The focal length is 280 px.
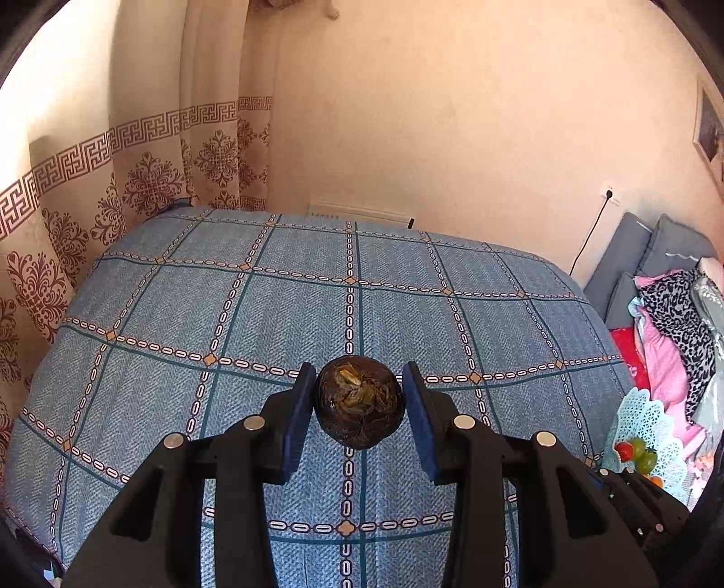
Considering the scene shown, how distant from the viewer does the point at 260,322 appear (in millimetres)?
259

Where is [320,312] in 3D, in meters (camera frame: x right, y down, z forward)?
(-0.040, 0.014, 0.287)

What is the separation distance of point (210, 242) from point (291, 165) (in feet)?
2.44

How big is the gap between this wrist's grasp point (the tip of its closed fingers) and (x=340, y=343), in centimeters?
13.4

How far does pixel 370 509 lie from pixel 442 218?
1079mm

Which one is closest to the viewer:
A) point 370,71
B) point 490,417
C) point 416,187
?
point 490,417

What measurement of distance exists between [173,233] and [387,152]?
2.637 feet

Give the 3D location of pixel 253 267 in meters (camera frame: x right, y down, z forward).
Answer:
(-0.127, -0.037, 0.316)

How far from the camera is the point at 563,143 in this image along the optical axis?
2.542 feet

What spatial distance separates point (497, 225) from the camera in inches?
41.89

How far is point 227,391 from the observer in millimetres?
201

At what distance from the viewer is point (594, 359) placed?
0.28m

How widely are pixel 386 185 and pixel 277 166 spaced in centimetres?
42.8

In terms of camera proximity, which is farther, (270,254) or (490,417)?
(270,254)

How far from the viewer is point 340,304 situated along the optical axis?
0.30m

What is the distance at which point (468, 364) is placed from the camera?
0.871 feet

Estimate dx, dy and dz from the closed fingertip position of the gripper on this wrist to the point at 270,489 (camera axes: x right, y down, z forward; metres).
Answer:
(-0.062, 0.100, 0.025)

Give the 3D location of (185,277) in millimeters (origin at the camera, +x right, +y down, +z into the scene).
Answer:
(-204, -25, 281)

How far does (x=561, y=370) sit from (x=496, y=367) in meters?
0.10

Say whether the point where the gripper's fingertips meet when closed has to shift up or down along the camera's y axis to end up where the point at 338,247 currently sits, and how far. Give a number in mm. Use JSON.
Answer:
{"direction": "up", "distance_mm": 107}

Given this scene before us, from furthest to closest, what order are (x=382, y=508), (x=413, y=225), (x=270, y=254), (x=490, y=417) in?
(x=413, y=225)
(x=270, y=254)
(x=490, y=417)
(x=382, y=508)

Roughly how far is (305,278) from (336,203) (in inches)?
31.89

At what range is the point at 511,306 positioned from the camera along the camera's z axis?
0.34 metres

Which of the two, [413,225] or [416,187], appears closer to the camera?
[416,187]

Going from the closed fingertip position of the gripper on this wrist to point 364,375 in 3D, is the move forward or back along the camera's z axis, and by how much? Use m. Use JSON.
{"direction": "back", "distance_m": 0.022}

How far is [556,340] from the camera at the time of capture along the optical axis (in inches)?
11.62

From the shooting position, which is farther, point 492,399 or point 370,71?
point 370,71
